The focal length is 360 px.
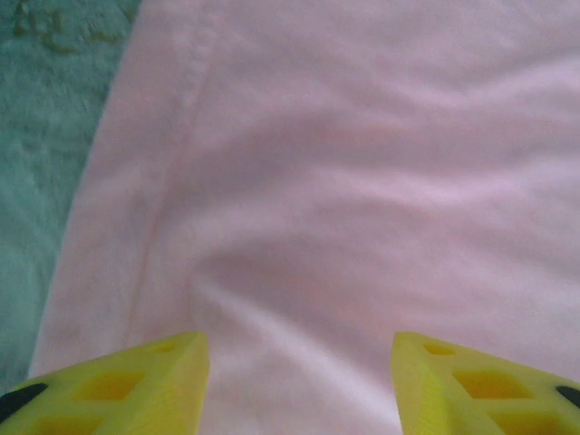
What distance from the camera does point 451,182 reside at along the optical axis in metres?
0.138

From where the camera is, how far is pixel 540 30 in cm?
14.7

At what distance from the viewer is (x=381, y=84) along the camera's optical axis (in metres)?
0.128

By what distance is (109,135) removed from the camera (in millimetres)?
105

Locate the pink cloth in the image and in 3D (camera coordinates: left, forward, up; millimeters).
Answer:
[362, 181], at (-25, 128, 13)

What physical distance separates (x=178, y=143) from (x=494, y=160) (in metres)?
0.121

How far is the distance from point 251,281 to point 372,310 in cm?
4.7

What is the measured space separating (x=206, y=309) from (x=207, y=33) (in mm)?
88

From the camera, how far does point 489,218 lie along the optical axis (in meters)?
0.143

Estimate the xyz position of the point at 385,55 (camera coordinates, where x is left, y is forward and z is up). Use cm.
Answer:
(-3.3, 12.8, 5.9)

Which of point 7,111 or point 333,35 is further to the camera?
point 333,35

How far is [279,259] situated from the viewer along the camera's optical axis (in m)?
0.121

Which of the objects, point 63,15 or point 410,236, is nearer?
point 63,15

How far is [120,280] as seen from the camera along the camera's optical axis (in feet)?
0.353

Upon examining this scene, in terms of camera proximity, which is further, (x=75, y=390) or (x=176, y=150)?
(x=176, y=150)

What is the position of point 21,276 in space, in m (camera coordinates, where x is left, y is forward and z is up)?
(0.078, 0.100, -0.017)

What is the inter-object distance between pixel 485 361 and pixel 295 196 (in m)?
0.073

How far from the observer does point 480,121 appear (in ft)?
0.460
